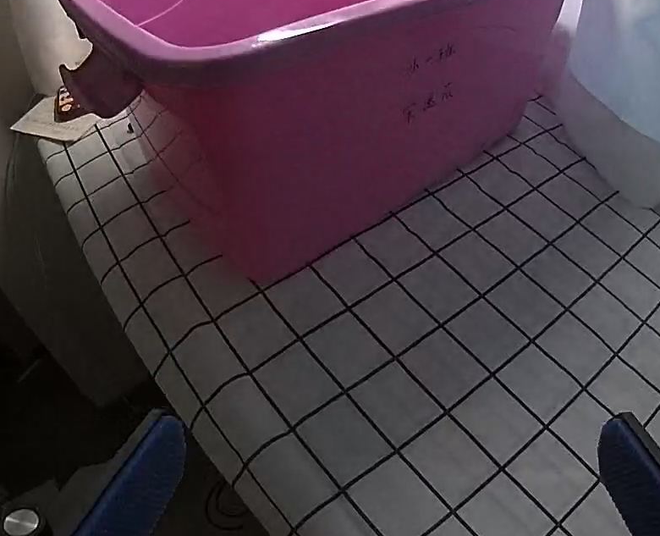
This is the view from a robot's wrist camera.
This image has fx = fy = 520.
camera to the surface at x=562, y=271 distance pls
34.8 centimeters
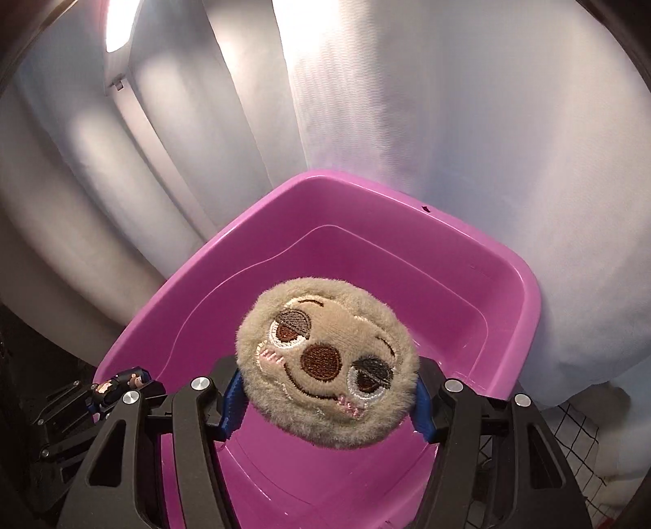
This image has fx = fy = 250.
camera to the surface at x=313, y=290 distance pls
9.9 centimeters
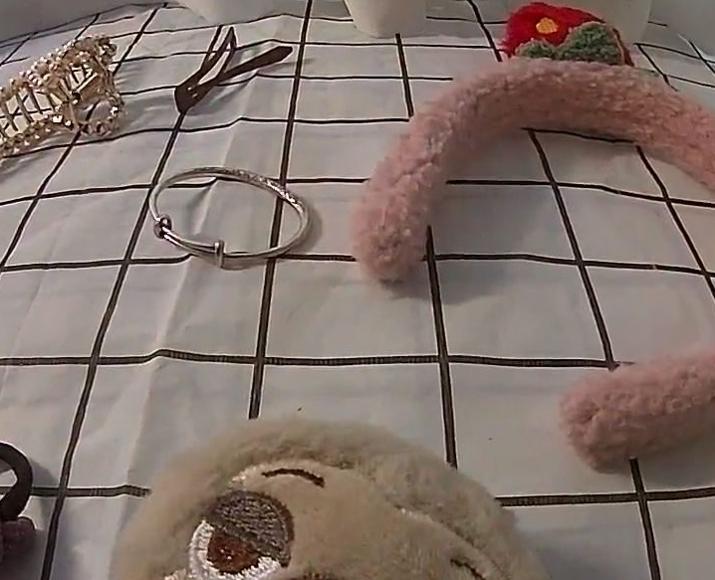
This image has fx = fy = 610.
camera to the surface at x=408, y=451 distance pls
9.7 centimeters
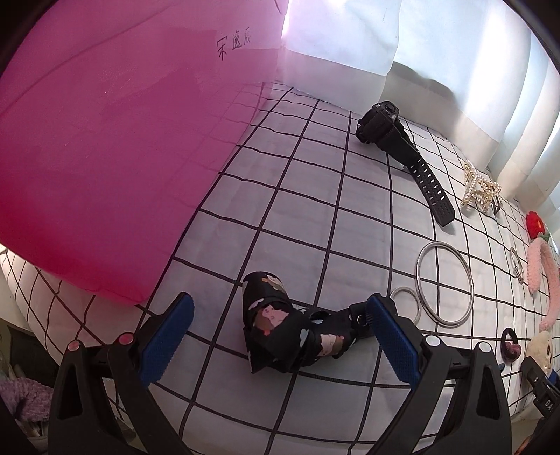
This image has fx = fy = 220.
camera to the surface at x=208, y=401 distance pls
8.3 centimeters
